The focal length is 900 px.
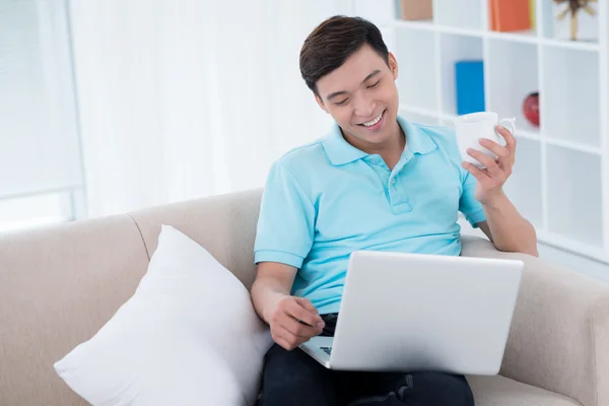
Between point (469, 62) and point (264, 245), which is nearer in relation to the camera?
point (264, 245)

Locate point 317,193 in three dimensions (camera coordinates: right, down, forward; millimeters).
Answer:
(26, -20, 1870)

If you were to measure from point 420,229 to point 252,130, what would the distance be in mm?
2082

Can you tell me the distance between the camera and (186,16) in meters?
3.63

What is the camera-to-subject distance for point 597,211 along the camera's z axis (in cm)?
319

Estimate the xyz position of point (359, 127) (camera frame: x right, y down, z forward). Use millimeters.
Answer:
(115, -158, 1867)

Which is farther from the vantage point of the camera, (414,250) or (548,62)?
(548,62)

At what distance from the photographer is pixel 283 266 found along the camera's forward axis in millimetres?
1829

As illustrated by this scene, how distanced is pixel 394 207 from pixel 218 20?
6.80 ft

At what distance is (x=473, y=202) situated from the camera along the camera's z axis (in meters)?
1.98

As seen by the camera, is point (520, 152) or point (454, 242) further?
point (520, 152)

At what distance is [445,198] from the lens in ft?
6.31

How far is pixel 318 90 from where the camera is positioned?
73.7 inches

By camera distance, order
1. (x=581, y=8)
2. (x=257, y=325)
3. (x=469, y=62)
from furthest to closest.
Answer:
(x=469, y=62) > (x=581, y=8) > (x=257, y=325)

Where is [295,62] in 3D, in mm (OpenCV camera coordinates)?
(-38, -619, 3941)

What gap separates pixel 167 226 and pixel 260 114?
6.79 feet

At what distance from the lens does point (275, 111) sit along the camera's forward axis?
395 cm

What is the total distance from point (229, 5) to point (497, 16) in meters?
1.12

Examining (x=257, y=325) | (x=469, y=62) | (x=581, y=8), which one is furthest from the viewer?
(x=469, y=62)

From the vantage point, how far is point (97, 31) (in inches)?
135

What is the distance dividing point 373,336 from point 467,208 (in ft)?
2.02

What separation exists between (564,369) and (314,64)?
0.77 meters

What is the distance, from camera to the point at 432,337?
1.50 m
